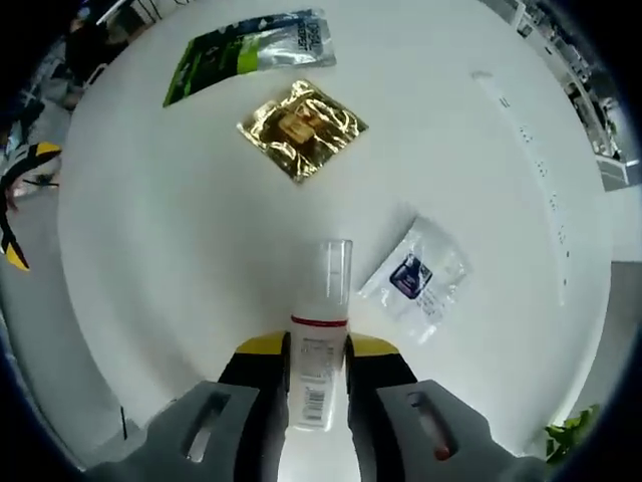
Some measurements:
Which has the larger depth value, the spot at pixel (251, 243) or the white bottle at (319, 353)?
the spot at pixel (251, 243)

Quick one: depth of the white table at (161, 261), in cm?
about 12.6 centimeters

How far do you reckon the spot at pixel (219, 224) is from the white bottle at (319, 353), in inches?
about 3.9 inches

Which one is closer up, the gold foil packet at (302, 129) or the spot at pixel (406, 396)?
the spot at pixel (406, 396)

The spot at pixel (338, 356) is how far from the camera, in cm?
about 9.9 centimeters

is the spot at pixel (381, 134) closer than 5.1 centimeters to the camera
no

